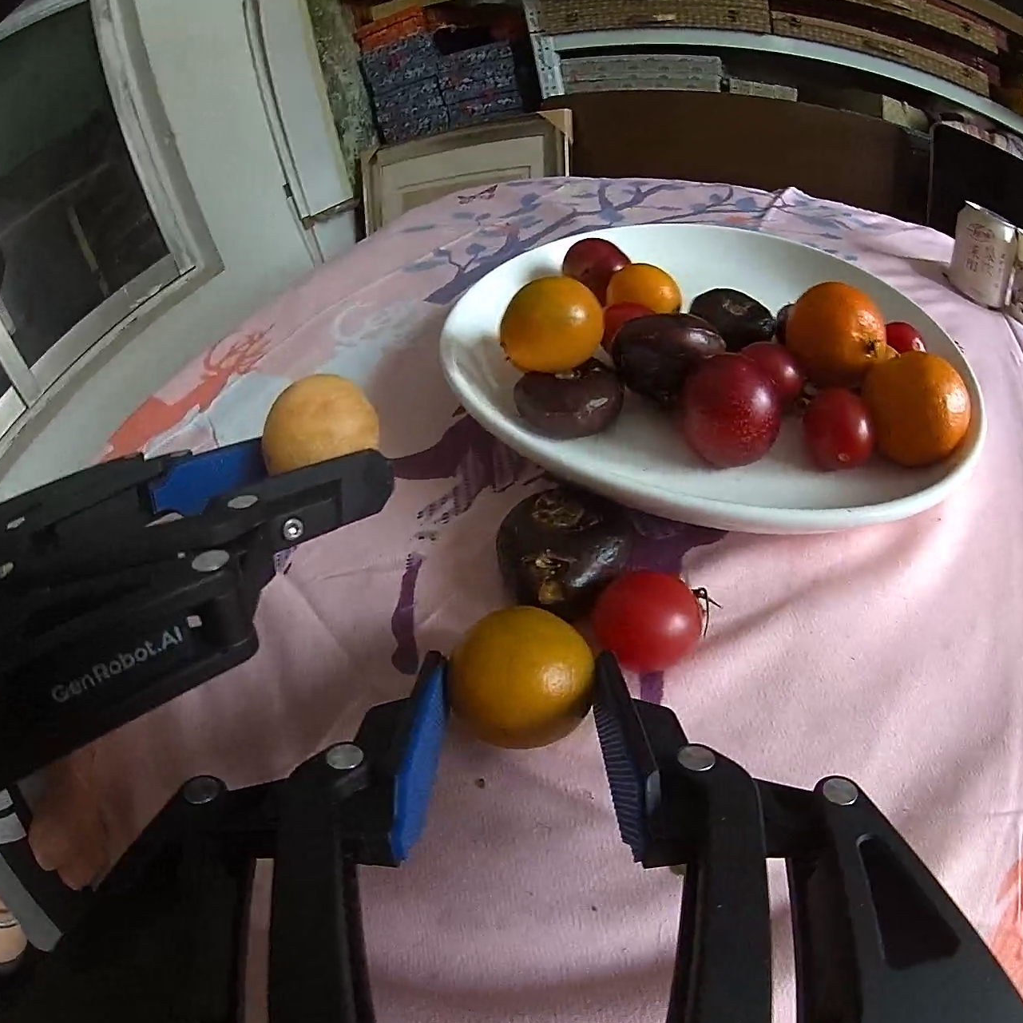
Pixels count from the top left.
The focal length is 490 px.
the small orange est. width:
3.4 cm.
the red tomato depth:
12.1 cm.
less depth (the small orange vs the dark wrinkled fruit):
The small orange.
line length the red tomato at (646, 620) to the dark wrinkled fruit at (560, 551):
3.3 cm.
